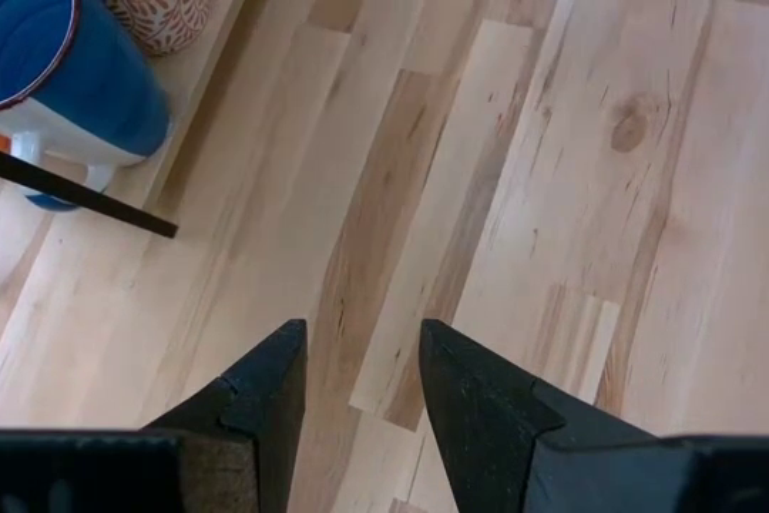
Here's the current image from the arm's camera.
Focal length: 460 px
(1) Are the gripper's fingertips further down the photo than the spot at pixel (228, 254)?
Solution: yes
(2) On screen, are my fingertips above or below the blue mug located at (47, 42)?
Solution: below
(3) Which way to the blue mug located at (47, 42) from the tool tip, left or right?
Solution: left
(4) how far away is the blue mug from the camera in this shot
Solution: 24.8 centimeters
